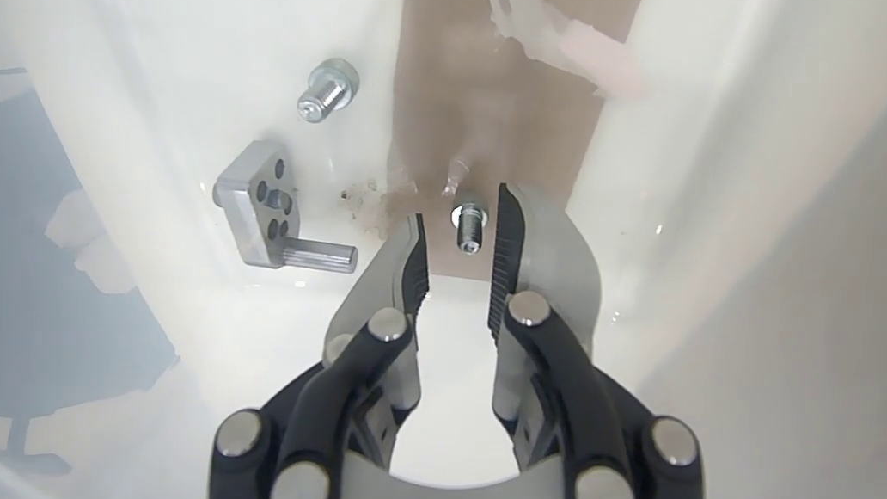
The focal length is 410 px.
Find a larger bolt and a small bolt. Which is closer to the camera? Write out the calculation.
Larger bolt: pixel (327, 94), depth ≈ 10.7 cm
Small bolt: pixel (471, 231), depth ≈ 13.5 cm
Depths: 10.7 < 13.5
Answer: larger bolt
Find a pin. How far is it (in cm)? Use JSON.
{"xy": [320, 255], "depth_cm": 14.3}
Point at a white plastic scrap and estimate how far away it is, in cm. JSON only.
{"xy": [563, 39], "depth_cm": 10.7}
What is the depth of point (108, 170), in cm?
14.0
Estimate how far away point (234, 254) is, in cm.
16.4
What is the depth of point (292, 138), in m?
0.13
